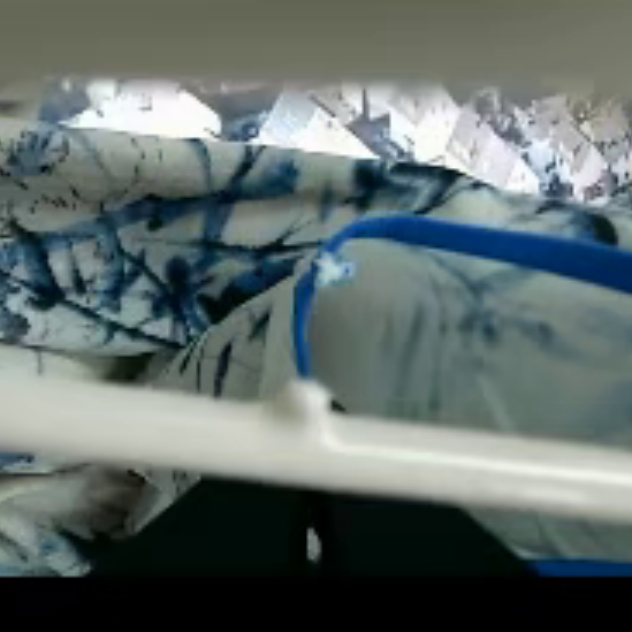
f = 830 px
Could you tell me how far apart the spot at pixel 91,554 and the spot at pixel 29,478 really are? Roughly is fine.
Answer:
3 cm
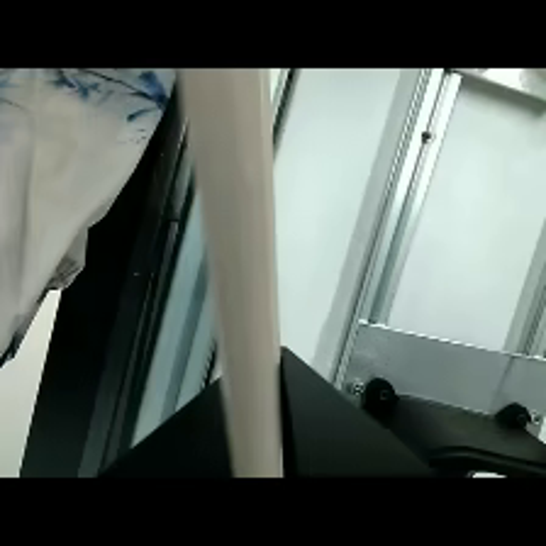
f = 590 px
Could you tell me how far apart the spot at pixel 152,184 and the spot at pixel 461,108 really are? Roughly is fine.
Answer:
19 cm
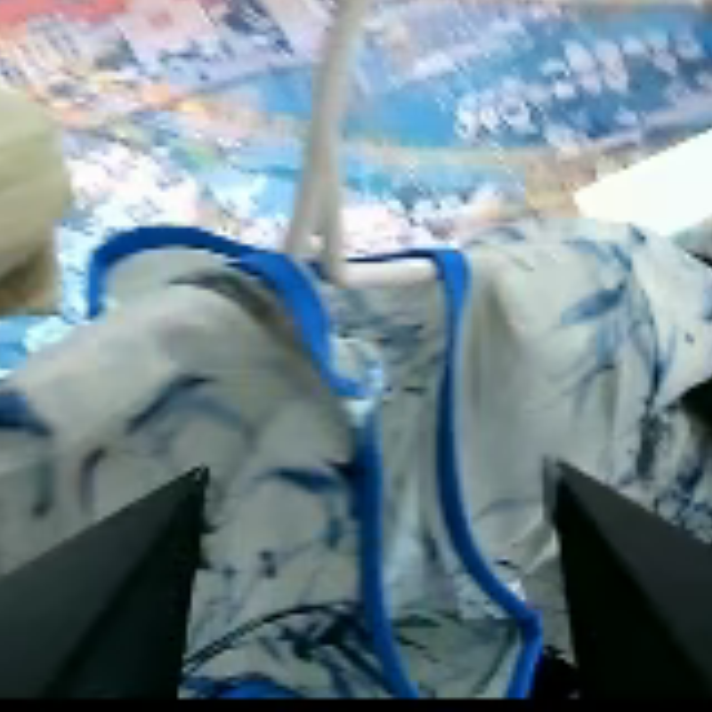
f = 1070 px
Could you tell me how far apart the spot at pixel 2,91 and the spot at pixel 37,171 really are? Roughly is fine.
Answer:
5 cm
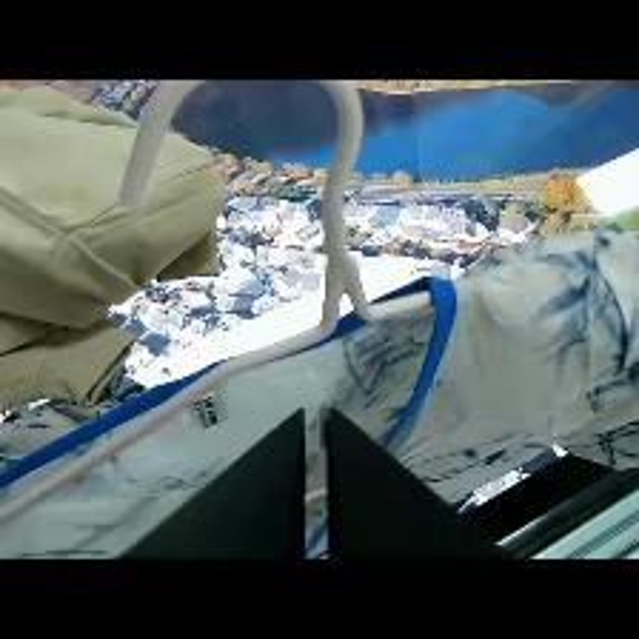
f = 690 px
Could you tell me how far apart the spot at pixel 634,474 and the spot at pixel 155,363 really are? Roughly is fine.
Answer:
47 cm
